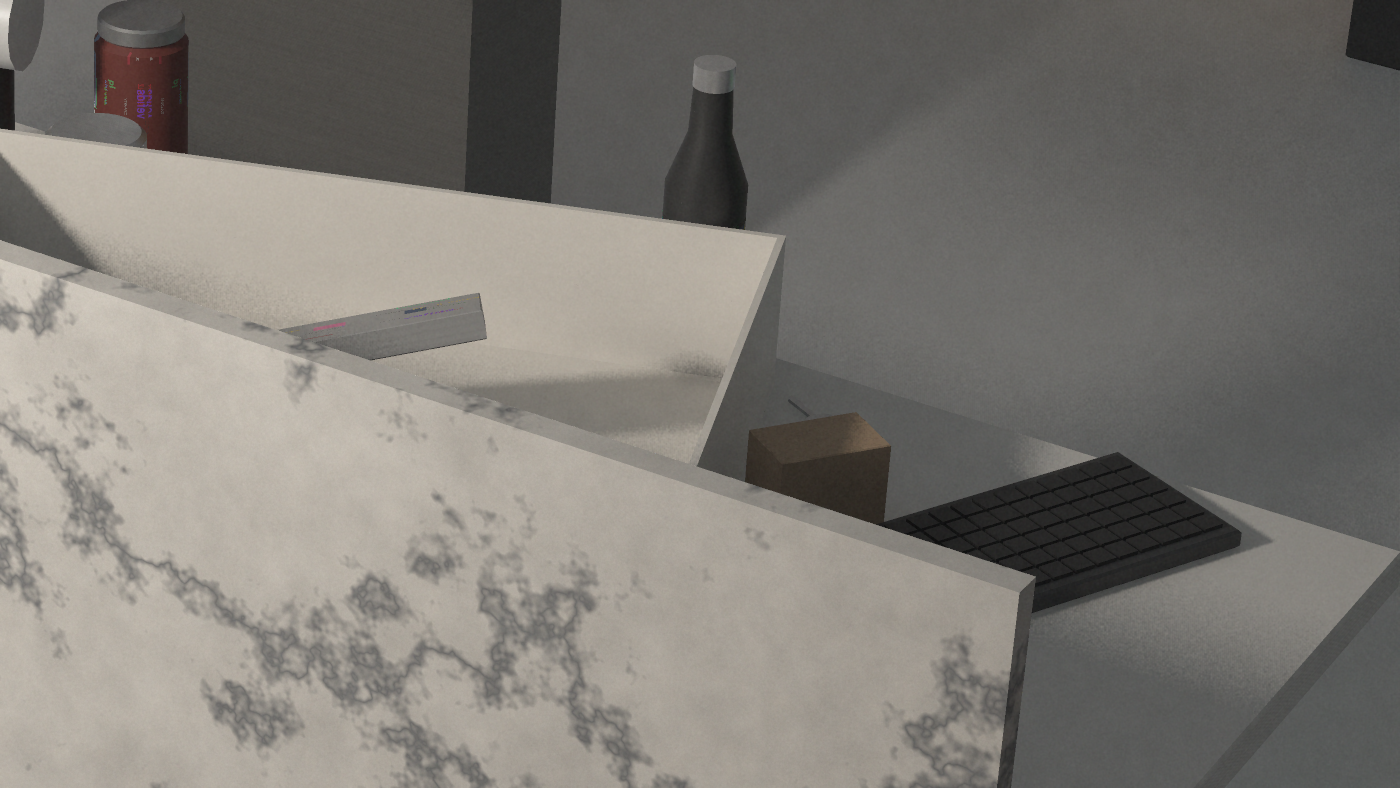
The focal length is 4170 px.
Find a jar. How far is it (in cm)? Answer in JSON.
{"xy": [144, 70], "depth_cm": 314.7}
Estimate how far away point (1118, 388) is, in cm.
505.4
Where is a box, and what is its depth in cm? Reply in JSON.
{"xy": [823, 464], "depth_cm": 277.1}
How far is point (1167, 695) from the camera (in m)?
2.660
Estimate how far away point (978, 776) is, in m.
2.200
